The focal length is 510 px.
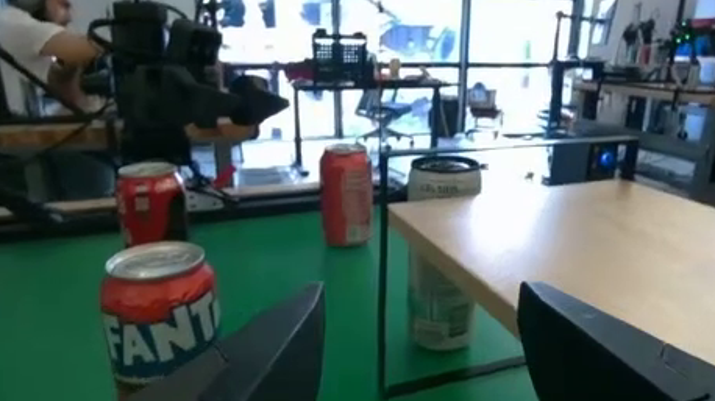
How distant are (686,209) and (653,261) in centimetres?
9.6

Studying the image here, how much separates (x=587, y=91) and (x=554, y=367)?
4.181m

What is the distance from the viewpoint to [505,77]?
436.5cm

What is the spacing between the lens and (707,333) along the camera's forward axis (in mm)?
165

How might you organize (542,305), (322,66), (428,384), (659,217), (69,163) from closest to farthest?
(542,305) < (659,217) < (428,384) < (69,163) < (322,66)

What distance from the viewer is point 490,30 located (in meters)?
4.309

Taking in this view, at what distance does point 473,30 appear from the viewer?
14.023 ft

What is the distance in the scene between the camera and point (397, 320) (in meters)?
0.453

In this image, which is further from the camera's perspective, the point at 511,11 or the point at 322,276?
the point at 511,11

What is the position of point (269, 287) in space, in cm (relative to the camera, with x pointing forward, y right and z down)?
(52.6, -9.0, 9.0)

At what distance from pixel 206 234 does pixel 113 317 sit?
1.286ft

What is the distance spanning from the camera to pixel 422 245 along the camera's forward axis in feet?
0.874

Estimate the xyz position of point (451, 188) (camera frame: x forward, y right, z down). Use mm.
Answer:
(383, 72, -9)

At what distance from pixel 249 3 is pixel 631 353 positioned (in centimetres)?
410.4

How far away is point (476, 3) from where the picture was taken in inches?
166.57

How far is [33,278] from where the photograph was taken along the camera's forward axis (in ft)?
1.842

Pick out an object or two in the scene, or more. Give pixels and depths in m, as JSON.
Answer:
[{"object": "red Fanta can", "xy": [158, 311], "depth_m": 0.295}]

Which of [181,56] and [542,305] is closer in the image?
[542,305]
